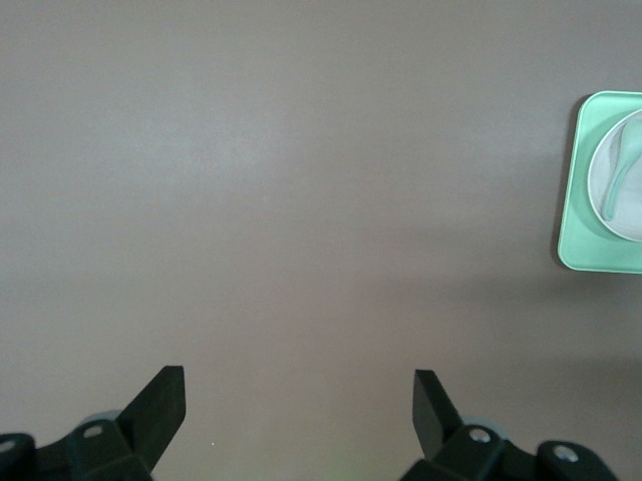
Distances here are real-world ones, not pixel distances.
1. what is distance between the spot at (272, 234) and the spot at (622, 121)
Estimated: 54.4 cm.
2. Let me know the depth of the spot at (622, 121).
56.2 cm or so.
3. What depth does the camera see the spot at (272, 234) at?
I'd say 61.1 cm.
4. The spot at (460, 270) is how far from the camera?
It's 61.3 cm away.
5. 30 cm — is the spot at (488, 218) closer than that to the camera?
No.
